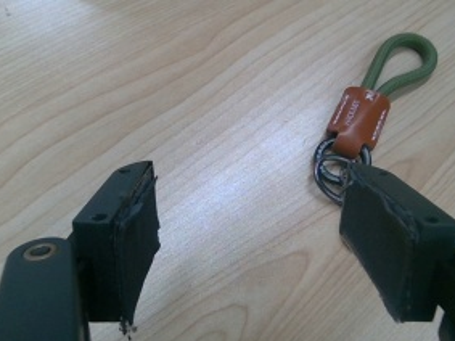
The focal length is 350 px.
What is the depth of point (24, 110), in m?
0.178
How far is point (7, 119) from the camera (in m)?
0.175
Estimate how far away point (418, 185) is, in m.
0.178
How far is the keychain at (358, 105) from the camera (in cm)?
18.2
